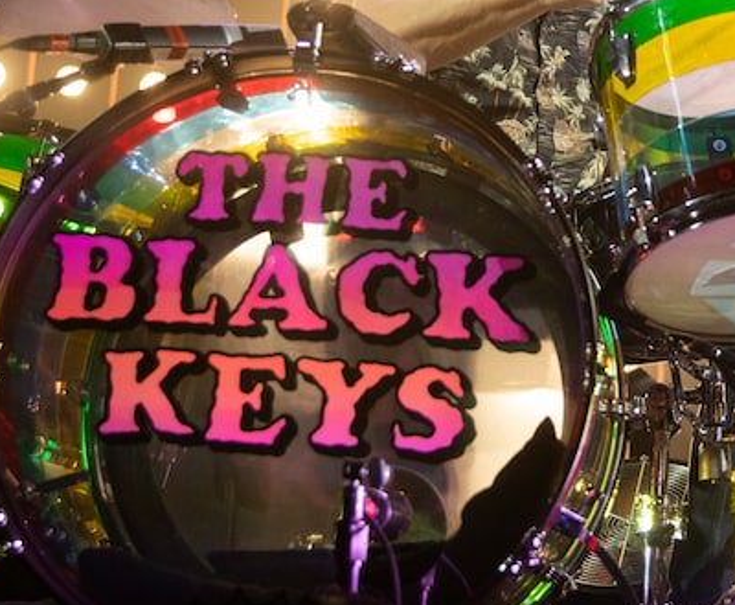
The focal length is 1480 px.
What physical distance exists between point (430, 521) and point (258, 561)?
30 centimetres

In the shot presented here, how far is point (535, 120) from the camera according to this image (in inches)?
114

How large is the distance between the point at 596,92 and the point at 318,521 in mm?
864

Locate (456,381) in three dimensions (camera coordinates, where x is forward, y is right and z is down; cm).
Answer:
(233, 14, 12)

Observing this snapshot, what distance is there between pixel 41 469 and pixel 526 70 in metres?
1.21

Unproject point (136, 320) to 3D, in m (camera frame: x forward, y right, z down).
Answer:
(2.39, -0.37, 0.03)

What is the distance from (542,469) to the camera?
227 centimetres

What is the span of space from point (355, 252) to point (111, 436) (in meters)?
0.49

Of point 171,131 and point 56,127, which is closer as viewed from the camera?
point 171,131

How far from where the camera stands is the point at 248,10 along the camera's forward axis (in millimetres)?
4666

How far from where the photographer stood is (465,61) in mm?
2889

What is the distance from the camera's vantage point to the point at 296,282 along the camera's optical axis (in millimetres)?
2373

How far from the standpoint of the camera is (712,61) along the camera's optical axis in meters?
2.26

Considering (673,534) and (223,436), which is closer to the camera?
(223,436)

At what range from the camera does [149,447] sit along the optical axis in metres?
2.50

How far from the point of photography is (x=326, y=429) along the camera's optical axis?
2356 millimetres

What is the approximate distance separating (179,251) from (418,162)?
411 mm

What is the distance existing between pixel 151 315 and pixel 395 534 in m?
0.58

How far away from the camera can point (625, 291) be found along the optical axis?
243 centimetres

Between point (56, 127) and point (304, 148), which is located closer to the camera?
point (304, 148)

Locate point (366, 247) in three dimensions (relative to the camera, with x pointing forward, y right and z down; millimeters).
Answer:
(2408, -1, -90)
